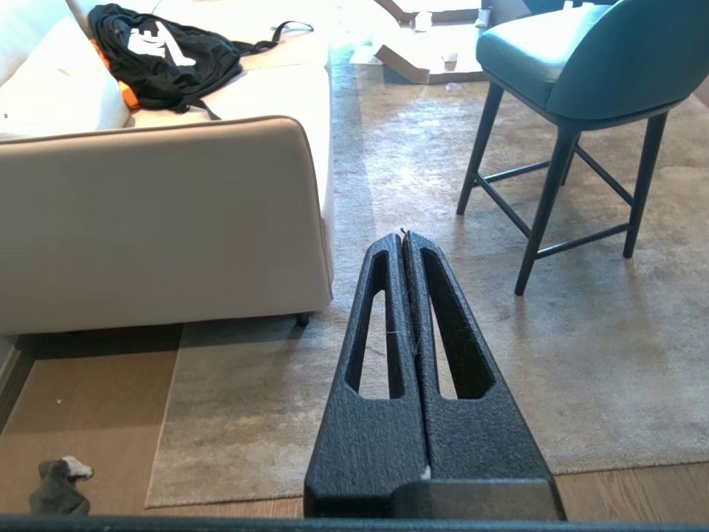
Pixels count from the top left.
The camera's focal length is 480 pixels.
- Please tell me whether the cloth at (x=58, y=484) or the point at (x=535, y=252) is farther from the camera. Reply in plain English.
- The point at (x=535, y=252) is further.
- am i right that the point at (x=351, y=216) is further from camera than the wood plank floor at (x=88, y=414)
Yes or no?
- Yes.
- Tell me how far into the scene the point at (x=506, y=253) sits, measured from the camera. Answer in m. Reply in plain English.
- Roughly 1.44 meters from the viewpoint.
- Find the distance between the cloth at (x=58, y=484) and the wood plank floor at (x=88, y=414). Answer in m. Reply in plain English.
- Roughly 0.20 meters in a straight line.
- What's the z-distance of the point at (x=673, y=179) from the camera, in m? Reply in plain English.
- The point at (x=673, y=179) sits about 1.62 meters away.
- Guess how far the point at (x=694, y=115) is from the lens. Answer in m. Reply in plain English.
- I'd estimate 1.86 meters.
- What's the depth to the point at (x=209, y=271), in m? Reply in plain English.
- I'd estimate 1.05 meters.
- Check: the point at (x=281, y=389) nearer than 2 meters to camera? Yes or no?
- Yes.
